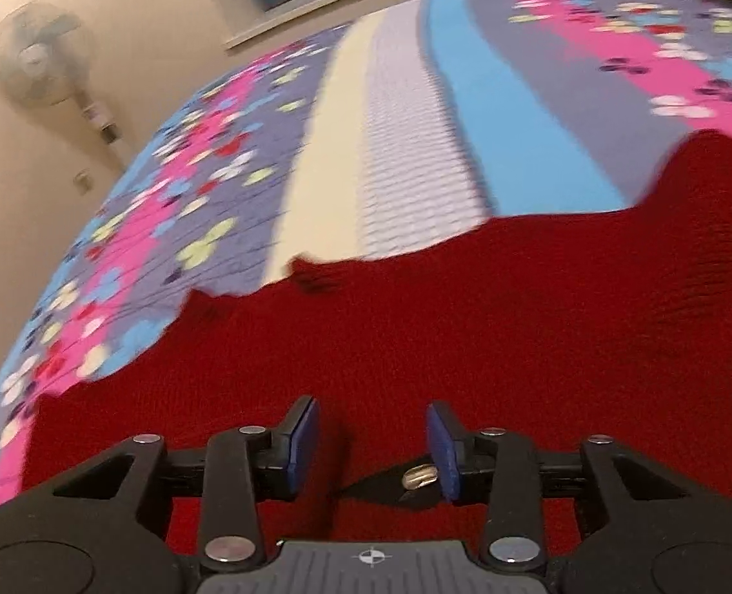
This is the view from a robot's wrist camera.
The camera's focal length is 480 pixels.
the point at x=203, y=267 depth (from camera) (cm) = 48.6
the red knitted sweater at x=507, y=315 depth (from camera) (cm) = 26.9
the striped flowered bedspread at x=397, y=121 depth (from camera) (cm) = 56.8
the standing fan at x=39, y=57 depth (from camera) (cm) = 132.0
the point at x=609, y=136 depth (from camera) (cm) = 39.1
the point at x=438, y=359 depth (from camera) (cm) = 26.9
